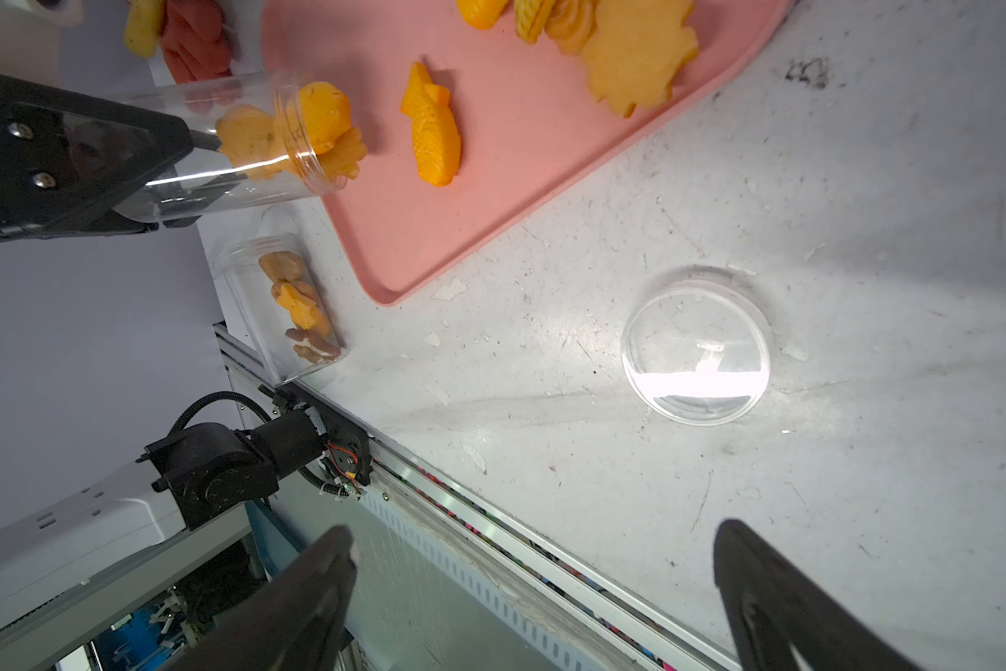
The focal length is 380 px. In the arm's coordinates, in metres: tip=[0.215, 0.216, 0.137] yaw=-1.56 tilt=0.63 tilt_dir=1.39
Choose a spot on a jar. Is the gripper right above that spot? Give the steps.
Jar: at (203, 185)
Where the gripper would land: (678, 362)
Offset right in the picture ~ -0.242 m
Offset up in the picture ~ 0.078 m
Picture right, in the arm's axes = (cos(yaw), sin(yaw)) = (cos(-1.56), sin(-1.56)) = (0.011, -1.000)
Picture up, in the arm's axes = (-sin(yaw), cos(yaw)) = (1.000, 0.011)
Move = offset right * picture right + offset up * picture up = -0.242 * (0.011, -1.000) + 0.078 * (1.000, 0.011) = (0.075, 0.243) m
New position = tip + move = (0.215, 0.216) + (0.075, 0.243) = (0.290, 0.459) m
Distance to move = sqrt(0.075**2 + 0.243**2) = 0.254 m
Lined up (within 0.02 m)? 0.254 >= 0.02, so no
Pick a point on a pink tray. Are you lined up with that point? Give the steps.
Pink tray: at (539, 134)
Where the gripper would land: (678, 362)
Offset right in the picture ~ -0.080 m
Offset up in the picture ~ 0.101 m
Picture right, in the arm's axes = (cos(yaw), sin(yaw)) = (cos(-1.56), sin(-1.56)) = (0.011, -1.000)
Picture up, in the arm's axes = (-sin(yaw), cos(yaw)) = (1.000, 0.011)
Move = offset right * picture right + offset up * picture up = -0.080 * (0.011, -1.000) + 0.101 * (1.000, 0.011) = (0.100, 0.081) m
New position = tip + move = (0.215, 0.216) + (0.100, 0.081) = (0.315, 0.297) m
Distance to move = sqrt(0.100**2 + 0.081**2) = 0.129 m
Lined up (within 0.02 m)? 0.129 >= 0.02, so no
